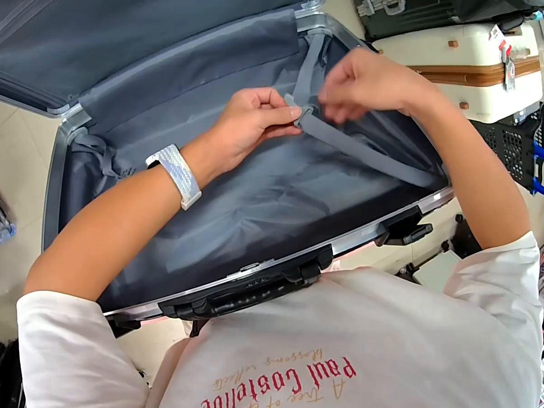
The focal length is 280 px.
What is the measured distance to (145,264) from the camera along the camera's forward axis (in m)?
0.439

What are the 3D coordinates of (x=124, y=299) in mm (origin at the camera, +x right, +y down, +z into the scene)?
(-254, 171, 416)

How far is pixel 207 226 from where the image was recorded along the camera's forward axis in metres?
0.445

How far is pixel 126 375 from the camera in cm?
19.4

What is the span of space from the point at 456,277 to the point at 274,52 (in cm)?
51.5

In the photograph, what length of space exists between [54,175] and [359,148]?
0.527 metres

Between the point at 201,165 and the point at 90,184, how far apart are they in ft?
1.186

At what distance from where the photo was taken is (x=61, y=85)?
0.382 metres

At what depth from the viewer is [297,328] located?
28.8cm

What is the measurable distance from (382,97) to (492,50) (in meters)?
0.712

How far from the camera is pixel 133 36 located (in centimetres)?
37.1

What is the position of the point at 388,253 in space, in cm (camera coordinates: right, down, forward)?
(78.4, 33.3, 173.4)

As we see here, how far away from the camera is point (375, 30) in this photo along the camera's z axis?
1.007 metres

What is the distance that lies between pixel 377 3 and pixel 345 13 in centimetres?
22.7

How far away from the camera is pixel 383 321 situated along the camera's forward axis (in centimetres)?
25.9

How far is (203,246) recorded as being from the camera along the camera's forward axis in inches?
17.39

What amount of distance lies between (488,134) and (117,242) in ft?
6.124

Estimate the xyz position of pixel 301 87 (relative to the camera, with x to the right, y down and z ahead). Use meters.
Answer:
(0.050, -0.185, 0.415)
